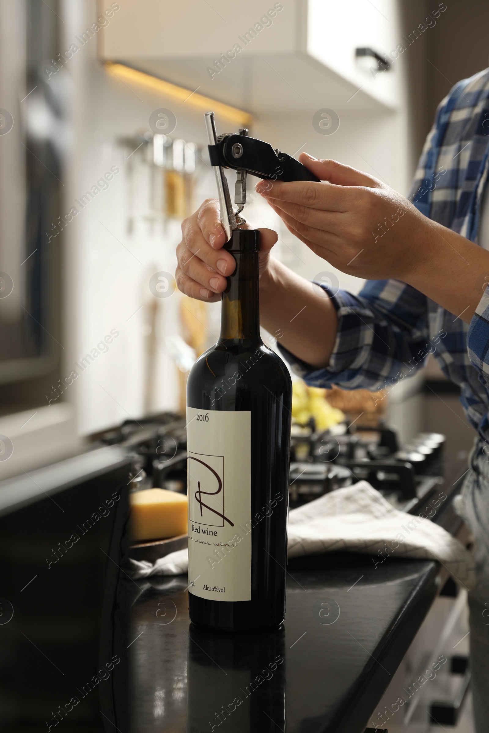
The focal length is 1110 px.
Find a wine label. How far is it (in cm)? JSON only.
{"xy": [219, 504], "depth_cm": 83.5}
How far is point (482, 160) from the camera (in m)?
1.16
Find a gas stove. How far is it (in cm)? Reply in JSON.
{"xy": [306, 460], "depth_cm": 150.8}
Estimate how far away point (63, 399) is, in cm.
133.2
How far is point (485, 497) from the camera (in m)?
1.09
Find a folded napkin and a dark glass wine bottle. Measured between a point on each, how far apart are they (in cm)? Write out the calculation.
Folded napkin: pixel (353, 534), depth ≈ 103.8 cm
Dark glass wine bottle: pixel (240, 464), depth ≈ 83.1 cm
Difference in the image plane ≈ 13.4 cm
Depth difference = 103.8 - 83.1 = 20.7 cm
Total distance = √(difference in the image plane² + depth difference²) = √(13.4² + 20.7²) = 24.7 cm
